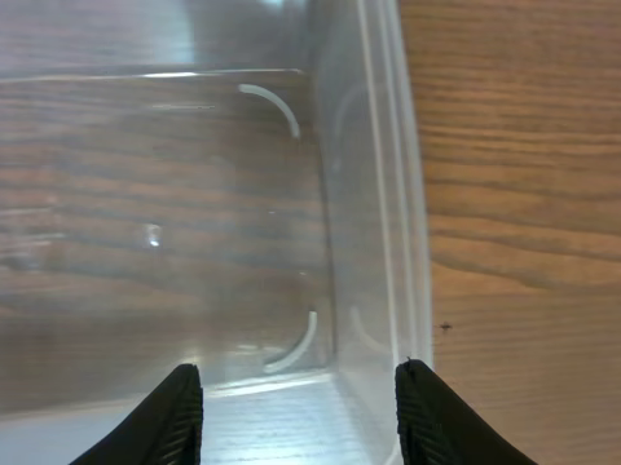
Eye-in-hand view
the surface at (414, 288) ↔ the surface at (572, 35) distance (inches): 6.8
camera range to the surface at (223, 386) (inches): 8.3
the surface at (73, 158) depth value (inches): 8.1
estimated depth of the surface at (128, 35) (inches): 8.2
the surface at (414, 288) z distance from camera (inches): 8.8
